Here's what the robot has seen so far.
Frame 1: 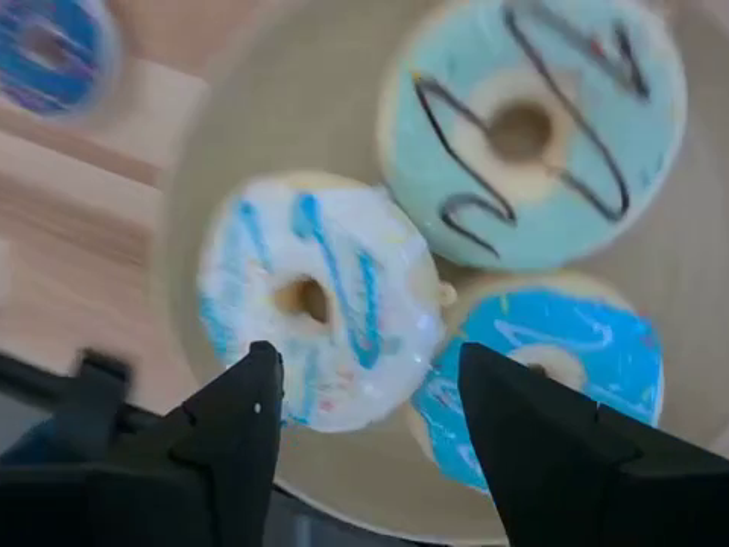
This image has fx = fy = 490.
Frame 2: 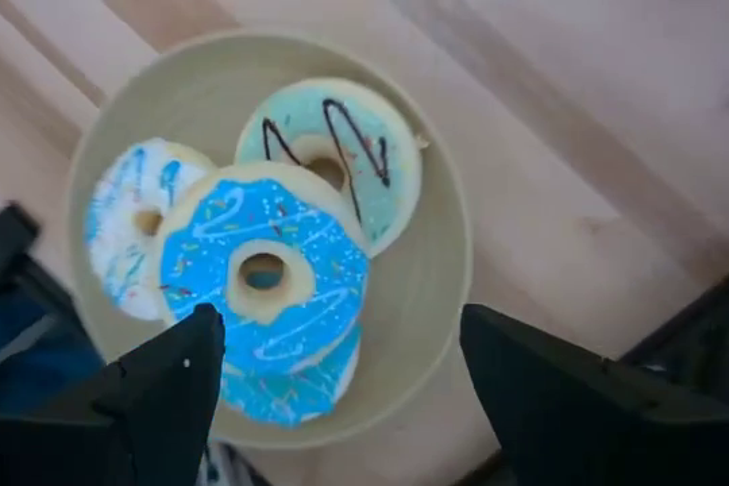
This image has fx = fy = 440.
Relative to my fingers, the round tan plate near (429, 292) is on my right.
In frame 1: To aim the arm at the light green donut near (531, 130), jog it 1.9 in to the right and 1.8 in up.
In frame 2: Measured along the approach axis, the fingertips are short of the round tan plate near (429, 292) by 3.5 in.
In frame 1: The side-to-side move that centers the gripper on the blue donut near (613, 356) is 2.9 in to the right.
